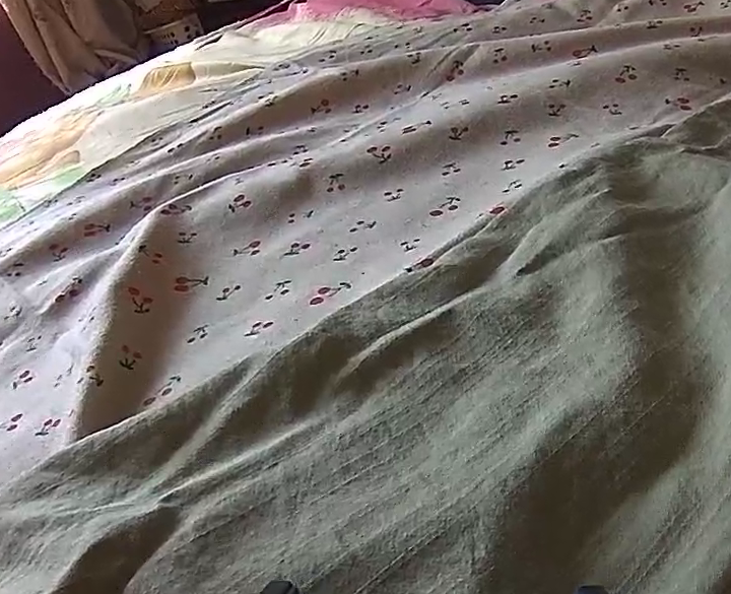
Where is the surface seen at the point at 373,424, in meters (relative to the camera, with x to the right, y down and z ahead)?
(0.002, 0.036, 0.211)

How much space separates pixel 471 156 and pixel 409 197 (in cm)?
4.6

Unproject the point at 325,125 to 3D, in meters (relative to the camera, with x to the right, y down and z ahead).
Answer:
(-0.030, -0.124, 0.534)

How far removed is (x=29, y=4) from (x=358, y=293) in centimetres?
191.6

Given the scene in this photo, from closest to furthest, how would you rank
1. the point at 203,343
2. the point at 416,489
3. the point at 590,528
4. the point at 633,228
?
the point at 590,528
the point at 416,489
the point at 633,228
the point at 203,343

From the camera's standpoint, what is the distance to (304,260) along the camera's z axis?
1.155 ft

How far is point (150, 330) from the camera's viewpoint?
13.03 inches

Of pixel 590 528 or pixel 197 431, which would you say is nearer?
pixel 590 528

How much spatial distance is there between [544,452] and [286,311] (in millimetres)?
152

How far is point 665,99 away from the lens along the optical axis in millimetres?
396

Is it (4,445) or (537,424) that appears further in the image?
(4,445)

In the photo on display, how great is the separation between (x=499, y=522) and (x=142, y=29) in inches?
85.15

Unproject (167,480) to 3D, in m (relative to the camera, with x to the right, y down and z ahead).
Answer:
(-0.058, 0.052, 0.211)

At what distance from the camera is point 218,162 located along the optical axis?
50.6 centimetres

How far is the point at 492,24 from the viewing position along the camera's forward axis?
602mm

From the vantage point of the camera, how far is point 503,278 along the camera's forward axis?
0.854ft

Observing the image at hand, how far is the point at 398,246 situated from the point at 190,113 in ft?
1.17

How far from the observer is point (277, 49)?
2.698 feet

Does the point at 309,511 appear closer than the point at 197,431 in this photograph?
Yes

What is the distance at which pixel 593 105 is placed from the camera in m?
0.41

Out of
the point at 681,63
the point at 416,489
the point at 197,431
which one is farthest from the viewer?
the point at 681,63

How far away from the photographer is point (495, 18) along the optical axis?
60.9 centimetres

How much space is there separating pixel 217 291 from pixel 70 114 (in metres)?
0.70
